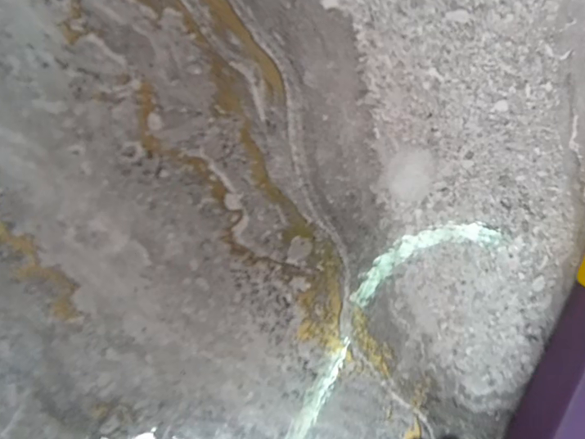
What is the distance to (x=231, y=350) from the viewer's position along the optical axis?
0.407ft

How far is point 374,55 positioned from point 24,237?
7.1 centimetres

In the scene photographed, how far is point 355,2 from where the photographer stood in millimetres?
110

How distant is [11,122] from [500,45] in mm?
96

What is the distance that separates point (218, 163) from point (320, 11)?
1.36 inches

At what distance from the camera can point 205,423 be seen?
0.127m

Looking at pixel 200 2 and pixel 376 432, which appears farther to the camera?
pixel 376 432

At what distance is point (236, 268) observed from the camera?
120mm

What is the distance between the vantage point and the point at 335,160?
0.386ft

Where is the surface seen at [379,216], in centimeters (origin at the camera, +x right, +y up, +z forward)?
(2.0, 0.1, 12.2)

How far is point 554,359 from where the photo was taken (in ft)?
0.440

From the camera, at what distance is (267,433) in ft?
0.428

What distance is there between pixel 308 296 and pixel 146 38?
0.189 ft

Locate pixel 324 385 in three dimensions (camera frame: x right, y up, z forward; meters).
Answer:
(0.008, -0.034, 0.130)

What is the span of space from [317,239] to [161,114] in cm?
3.8

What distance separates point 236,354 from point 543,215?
7.7 centimetres

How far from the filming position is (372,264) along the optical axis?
0.125 m

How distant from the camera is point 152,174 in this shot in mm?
113

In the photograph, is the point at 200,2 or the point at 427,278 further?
the point at 427,278

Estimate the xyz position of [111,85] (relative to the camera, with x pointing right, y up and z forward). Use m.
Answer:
(-0.031, 0.023, 0.108)

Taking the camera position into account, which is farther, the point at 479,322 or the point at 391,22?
the point at 479,322
